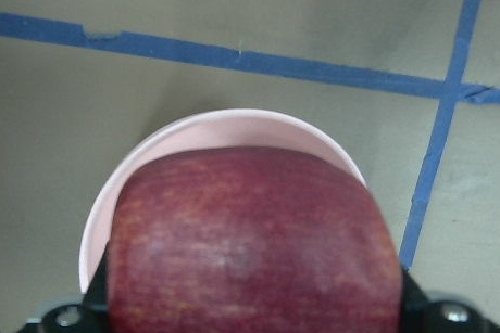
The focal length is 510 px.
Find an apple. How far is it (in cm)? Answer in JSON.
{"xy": [255, 274], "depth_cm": 10.6}
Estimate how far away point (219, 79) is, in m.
0.237
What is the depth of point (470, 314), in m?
0.105
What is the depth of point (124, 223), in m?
0.123
